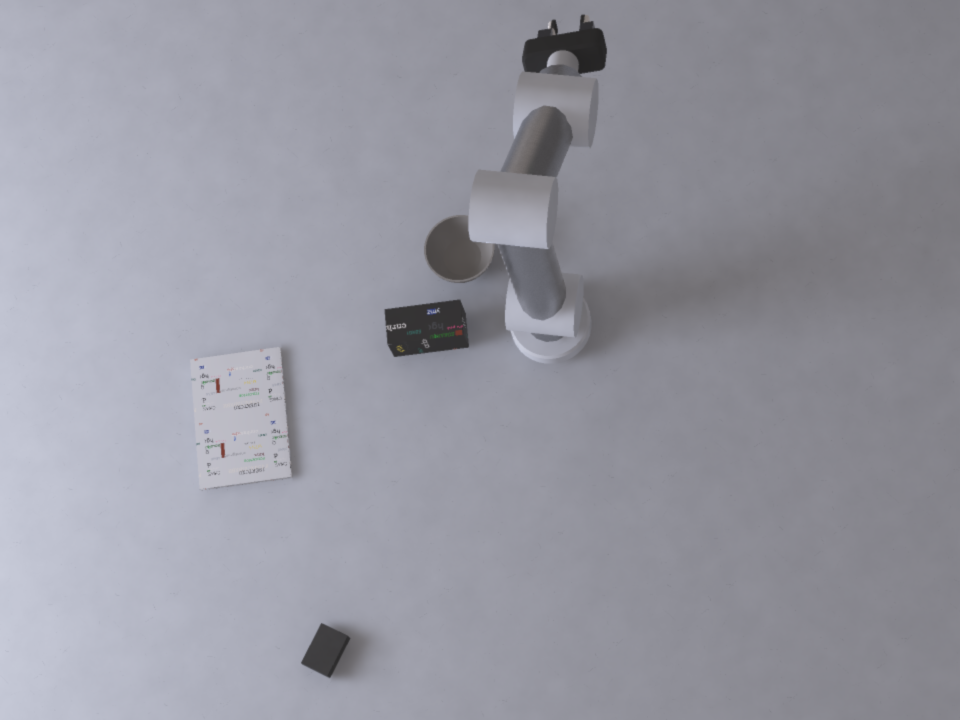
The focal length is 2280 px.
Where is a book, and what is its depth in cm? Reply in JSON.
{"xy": [240, 418], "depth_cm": 380.0}
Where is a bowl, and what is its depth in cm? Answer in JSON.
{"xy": [456, 251], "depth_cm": 384.7}
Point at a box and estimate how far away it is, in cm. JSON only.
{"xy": [325, 650], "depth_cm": 365.4}
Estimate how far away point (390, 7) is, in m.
3.999
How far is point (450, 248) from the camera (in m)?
3.849
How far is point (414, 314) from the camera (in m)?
3.748
